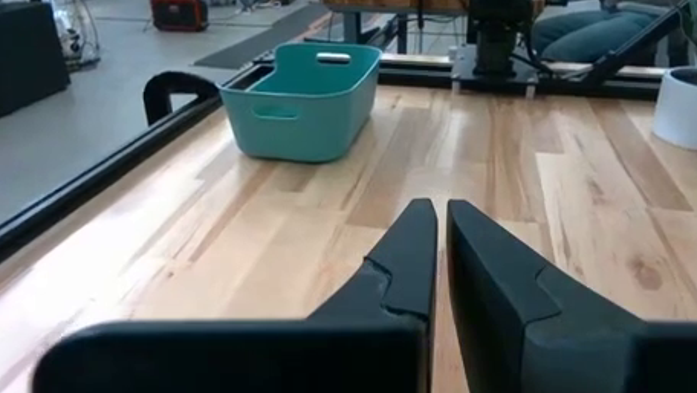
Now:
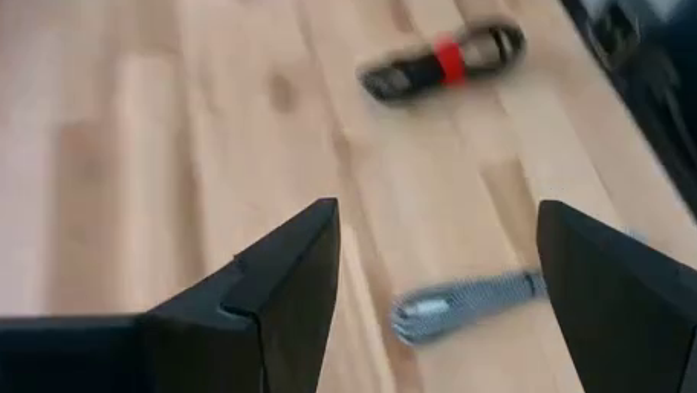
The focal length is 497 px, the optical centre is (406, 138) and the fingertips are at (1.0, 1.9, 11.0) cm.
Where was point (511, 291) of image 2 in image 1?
out of view
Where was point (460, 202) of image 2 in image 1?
out of view
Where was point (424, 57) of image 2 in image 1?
out of view
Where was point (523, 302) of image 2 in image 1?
out of view
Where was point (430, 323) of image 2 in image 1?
out of view
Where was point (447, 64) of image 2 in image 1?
out of view
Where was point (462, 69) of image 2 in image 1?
out of view
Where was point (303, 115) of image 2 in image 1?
[667, 292]
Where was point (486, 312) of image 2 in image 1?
out of view
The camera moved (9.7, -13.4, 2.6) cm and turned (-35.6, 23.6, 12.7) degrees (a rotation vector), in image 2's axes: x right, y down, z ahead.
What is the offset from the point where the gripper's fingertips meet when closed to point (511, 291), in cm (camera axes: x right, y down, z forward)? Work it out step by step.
Match in image 1: out of view, so can't triangulate
Depth ≈ 29.0 cm
Right of the camera = (x - centre x) * depth / focal length = (511 - 406) * 29.0 / 497 = 6.1 cm
Down from the camera = (y - centre y) * depth / focal length = (291 - 138) * 29.0 / 497 = 8.9 cm
Offset = (right, down, depth) - fingertips = (6.1, 8.9, 29.0) - (1.0, 1.9, 11.0) = (5.1, 7.0, 18.0) cm
Between the fingers? no
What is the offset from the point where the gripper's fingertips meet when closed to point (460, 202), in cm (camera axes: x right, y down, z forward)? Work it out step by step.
Match in image 1: out of view, so can't triangulate
Depth ≈ 32.7 cm
Right of the camera = (x - centre x) * depth / focal length = (460 - 406) * 32.7 / 497 = 3.6 cm
Down from the camera = (y - centre y) * depth / focal length = (202 - 138) * 32.7 / 497 = 4.2 cm
Offset = (right, down, depth) - fingertips = (3.6, 4.2, 32.7) - (1.0, 1.9, 11.0) = (2.6, 2.3, 21.7) cm
Between the fingers? no
